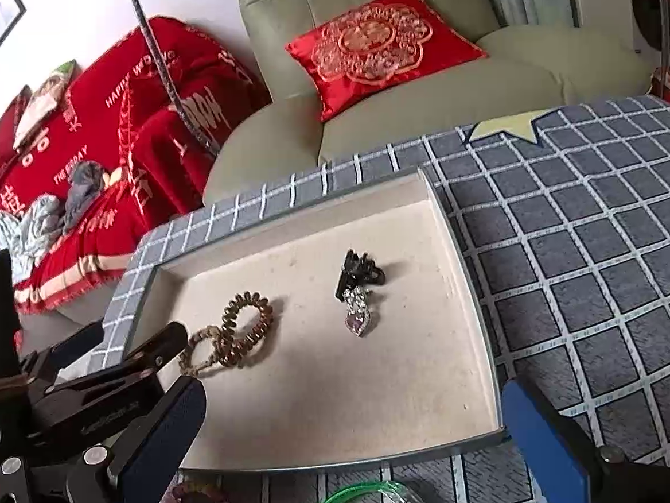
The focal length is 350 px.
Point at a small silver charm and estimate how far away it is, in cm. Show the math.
Pixel: (357, 310)
Endpoints: (354, 287), (359, 336)
Span in the image = √((359 − 354)² + (336 − 287)²) = 49 px
True span ≈ 3.3 cm
Distance from the camera = focal length × true span / span in the image = 350 × 3.3 / 49 = 23.6 cm
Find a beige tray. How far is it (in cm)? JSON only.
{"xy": [319, 395], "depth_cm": 21.4}
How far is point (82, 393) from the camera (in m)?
0.137
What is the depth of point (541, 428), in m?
0.077
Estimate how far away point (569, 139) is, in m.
0.279
